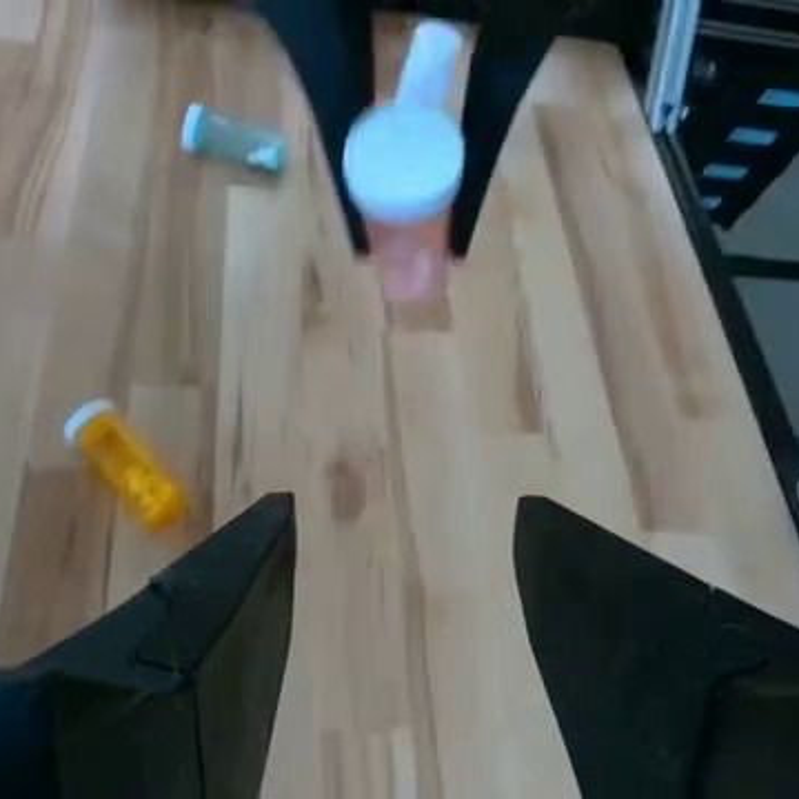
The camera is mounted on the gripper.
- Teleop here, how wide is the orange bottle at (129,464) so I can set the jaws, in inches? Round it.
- About 1 inch
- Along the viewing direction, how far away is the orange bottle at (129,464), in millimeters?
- About 327 millimeters
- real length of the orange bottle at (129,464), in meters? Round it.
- About 0.07 meters
